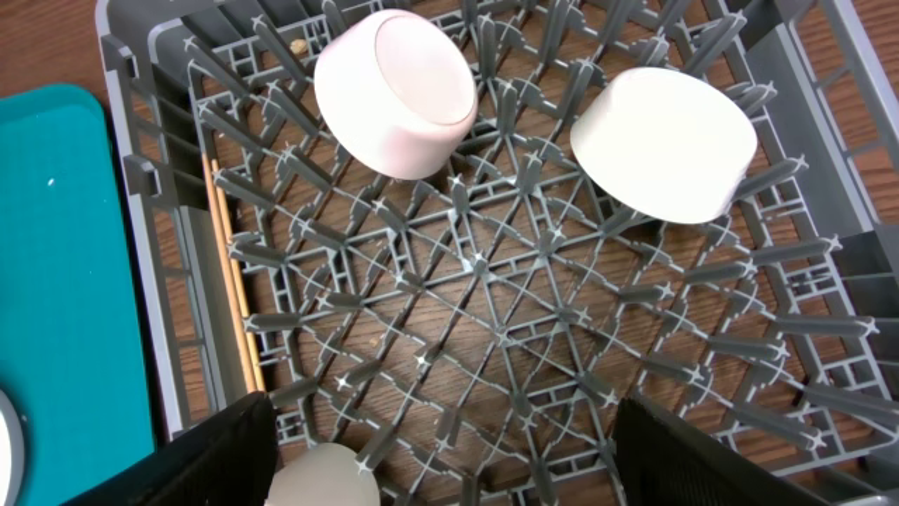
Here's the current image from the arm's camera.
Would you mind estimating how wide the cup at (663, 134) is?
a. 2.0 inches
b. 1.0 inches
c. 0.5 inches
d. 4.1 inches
d.
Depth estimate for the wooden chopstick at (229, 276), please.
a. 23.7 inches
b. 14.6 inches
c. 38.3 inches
b.
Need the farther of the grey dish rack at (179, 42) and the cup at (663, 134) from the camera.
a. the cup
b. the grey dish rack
b.
